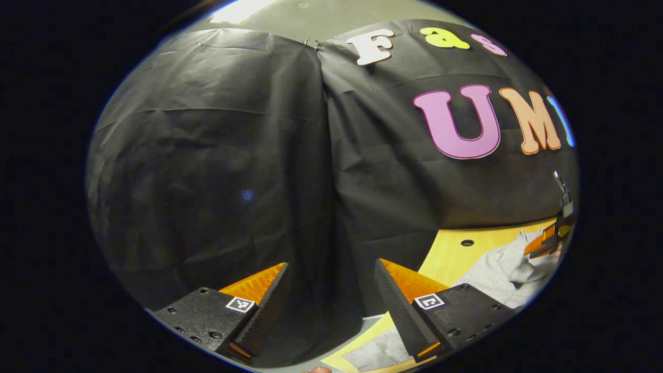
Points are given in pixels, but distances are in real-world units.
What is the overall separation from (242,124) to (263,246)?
36.0cm

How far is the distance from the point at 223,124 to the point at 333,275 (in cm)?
68.5

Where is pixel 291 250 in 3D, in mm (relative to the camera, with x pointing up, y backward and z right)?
(-199, -418, -110)

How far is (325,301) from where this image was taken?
1.617 feet

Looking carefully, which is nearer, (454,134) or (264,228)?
(264,228)

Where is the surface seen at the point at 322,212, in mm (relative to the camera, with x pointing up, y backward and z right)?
(-104, -571, -31)

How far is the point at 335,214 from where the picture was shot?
0.688m

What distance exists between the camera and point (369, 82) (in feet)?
2.061

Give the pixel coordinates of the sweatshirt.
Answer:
[497,271]

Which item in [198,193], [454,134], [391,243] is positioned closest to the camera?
[198,193]

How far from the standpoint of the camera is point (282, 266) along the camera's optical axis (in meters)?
0.131

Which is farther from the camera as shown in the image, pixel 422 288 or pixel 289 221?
pixel 289 221

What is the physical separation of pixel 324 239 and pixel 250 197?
31.3 centimetres

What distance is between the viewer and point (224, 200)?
313 millimetres

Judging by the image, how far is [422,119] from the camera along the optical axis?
551mm

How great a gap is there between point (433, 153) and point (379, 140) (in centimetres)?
23.4

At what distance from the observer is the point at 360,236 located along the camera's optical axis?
699mm

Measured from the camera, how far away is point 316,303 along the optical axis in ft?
1.493
